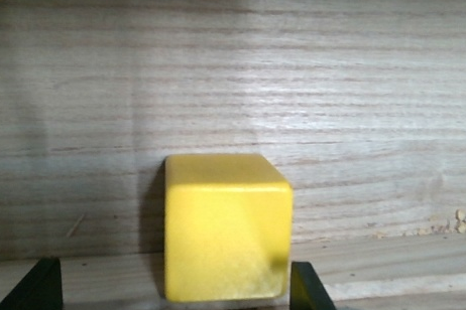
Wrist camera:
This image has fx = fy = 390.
Which way should you move, and how far in each direction, so you point directly at the drawer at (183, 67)? Use cm.
Answer: Move 0.1 cm to the right and 8.6 cm up to align with the drawer.
distance gripper fingertips→the yellow block? Use cm.
Answer: My estimate: 3.3 cm.
tcp to the drawer along the approach axis, how far
Use cm.
Answer: That'd be 2.9 cm.
